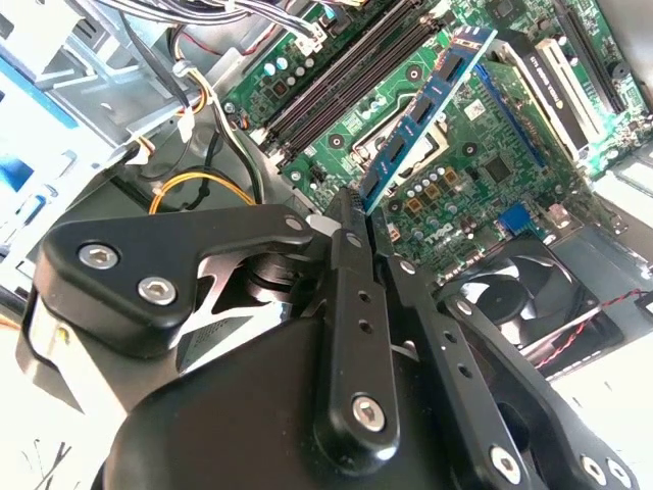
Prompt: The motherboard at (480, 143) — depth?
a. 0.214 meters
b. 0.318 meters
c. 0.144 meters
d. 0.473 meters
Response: b

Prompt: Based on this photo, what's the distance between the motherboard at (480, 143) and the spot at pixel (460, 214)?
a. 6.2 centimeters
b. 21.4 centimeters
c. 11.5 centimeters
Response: a

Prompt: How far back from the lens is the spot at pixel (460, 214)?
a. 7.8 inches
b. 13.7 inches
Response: b

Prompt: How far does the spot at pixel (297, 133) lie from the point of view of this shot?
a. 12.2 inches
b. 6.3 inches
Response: a

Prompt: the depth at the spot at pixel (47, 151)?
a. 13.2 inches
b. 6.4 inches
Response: b

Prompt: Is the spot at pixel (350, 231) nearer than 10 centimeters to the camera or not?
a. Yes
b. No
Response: b

